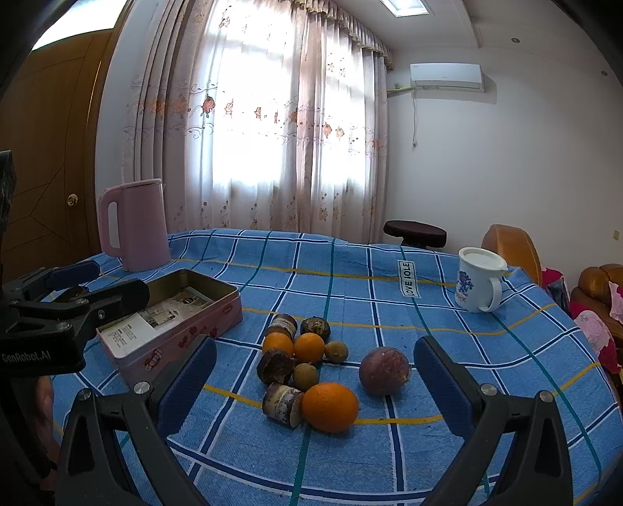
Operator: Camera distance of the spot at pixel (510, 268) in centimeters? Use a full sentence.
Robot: From the lens, the spot at pixel (510, 268) is about 40.7 cm away.
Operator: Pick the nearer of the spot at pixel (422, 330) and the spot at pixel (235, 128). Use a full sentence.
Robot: Comparing how far the spot at pixel (422, 330) and the spot at pixel (235, 128) are from the camera, the nearer is the spot at pixel (422, 330).
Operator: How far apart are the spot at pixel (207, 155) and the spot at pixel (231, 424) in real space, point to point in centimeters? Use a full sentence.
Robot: The spot at pixel (207, 155) and the spot at pixel (231, 424) are 123.8 cm apart.
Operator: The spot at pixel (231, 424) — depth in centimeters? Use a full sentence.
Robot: Looking through the camera, the spot at pixel (231, 424) is about 16.7 cm away.
